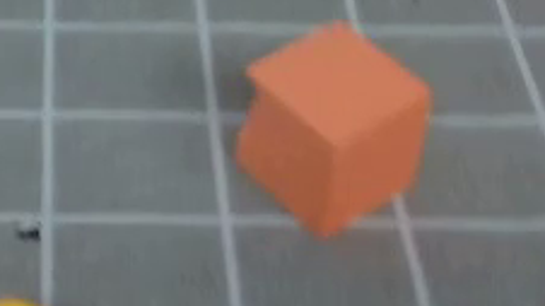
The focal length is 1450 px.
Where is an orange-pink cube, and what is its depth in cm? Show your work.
Position in the image: (331, 126)
Edge pixels: (269, 192), (395, 58)
Size in pixels = √((395 − 269)² + (192 − 58)²) = 184 px
True size ≈ 5.1 cm
Distance = focal length × true size / size in pixels = 1450 × 5.1 / 184 = 40.2 cm
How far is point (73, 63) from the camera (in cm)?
45.6
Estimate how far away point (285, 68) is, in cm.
40.2
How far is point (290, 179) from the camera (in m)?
0.40
